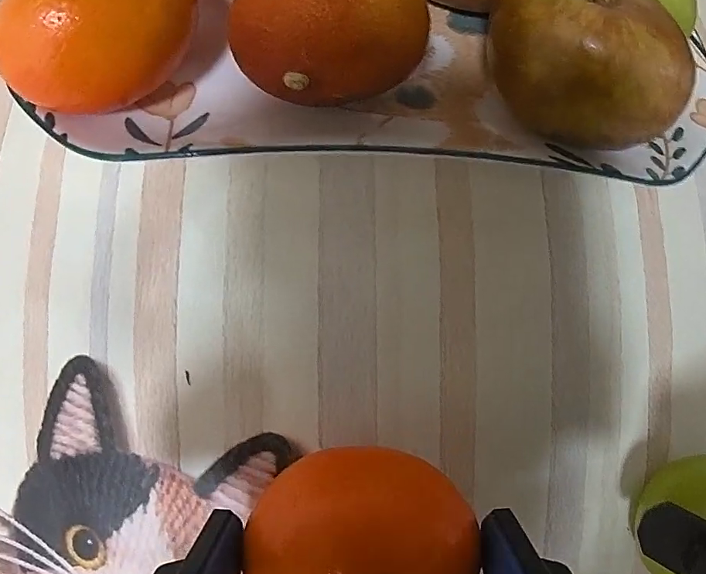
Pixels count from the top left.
What distance separates the surface at (x=573, y=49) from the surface at (x=584, y=474)?
Answer:
0.136 m.
The surface at (x=393, y=17) to the surface at (x=346, y=44), how far?
Answer:
0.014 m.
What distance is there between the surface at (x=245, y=481) and the surface at (x=434, y=241)?
Answer:
0.095 m.
Guess how far the surface at (x=584, y=474) is from the lens.
Answer:
0.142 m.
What's the distance to the surface at (x=393, y=17) from the camera position?
Answer:
0.105 m.
Which one is less deep in the scene, the surface at (x=434, y=241) or the surface at (x=573, y=49)?
Answer:
The surface at (x=573, y=49).
From the camera, how far is the surface at (x=346, y=44)?
Answer:
0.106 m.
